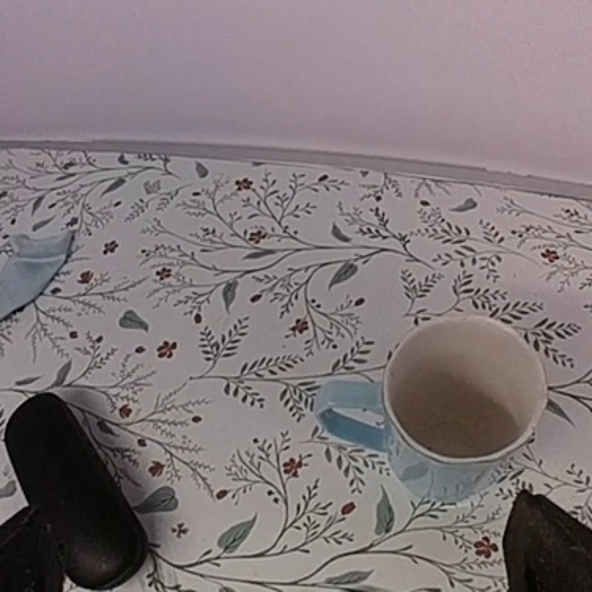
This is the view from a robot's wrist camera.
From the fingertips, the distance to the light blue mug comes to 234 millimeters.
